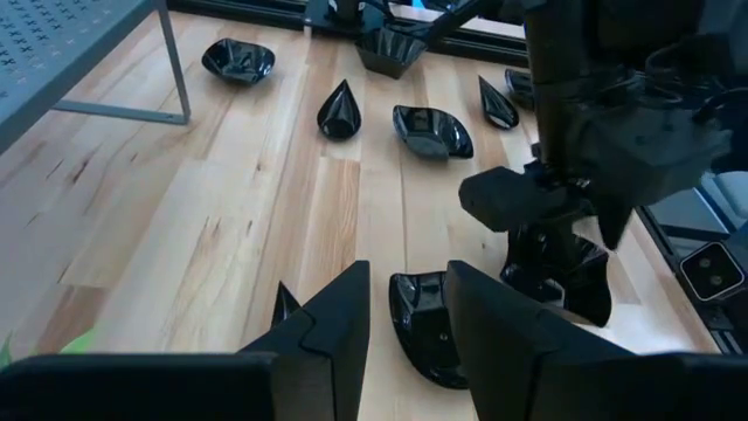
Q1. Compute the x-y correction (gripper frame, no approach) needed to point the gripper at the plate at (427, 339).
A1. You'd move 2.4 centimeters right and 11.4 centimeters down.

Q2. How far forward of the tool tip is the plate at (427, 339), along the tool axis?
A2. Close to 11.8 centimeters.

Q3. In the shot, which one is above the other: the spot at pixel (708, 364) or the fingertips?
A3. In the shot, the fingertips are above the spot at pixel (708, 364).

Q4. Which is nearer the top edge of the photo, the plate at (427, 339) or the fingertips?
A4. The fingertips are closer to the top edge than the plate at (427, 339).

